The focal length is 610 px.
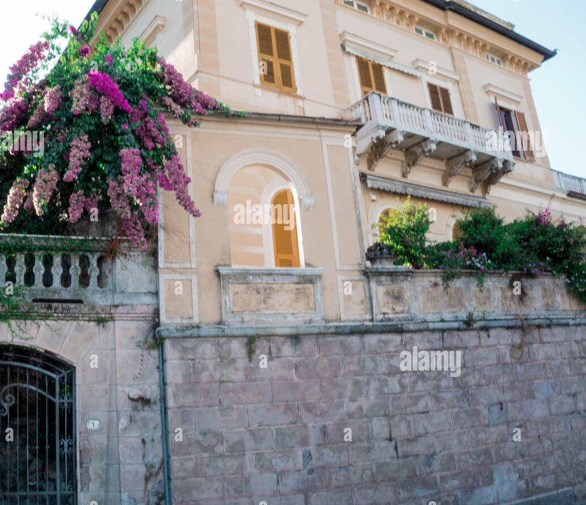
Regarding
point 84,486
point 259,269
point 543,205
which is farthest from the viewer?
point 543,205

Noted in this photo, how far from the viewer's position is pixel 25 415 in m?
8.08

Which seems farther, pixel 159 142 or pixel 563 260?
pixel 563 260

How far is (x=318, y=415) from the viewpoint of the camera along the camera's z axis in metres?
9.20

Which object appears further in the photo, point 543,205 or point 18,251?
point 543,205

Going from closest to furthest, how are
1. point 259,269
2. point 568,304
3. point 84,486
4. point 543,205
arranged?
point 84,486
point 259,269
point 568,304
point 543,205

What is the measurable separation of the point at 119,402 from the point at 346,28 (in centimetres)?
1081

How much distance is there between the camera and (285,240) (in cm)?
1356

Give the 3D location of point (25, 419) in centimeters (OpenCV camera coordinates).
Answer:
(-358, 223, 805)

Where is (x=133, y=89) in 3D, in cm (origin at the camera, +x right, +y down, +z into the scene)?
(-233, -238, 876)

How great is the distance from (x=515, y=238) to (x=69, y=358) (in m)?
8.88

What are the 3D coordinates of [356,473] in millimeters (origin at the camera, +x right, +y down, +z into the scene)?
(939, 3301, 9242)

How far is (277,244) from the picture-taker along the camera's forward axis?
13521mm

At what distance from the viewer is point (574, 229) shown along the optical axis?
12830mm

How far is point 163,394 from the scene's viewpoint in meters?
8.36

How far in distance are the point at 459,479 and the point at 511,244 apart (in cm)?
460

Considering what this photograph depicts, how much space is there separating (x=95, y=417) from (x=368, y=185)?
844cm

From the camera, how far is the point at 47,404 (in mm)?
7939

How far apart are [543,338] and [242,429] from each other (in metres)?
6.51

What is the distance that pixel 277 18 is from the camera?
13183 millimetres

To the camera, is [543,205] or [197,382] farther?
[543,205]

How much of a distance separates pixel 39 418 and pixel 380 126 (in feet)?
29.9

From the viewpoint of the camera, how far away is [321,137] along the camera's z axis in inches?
427
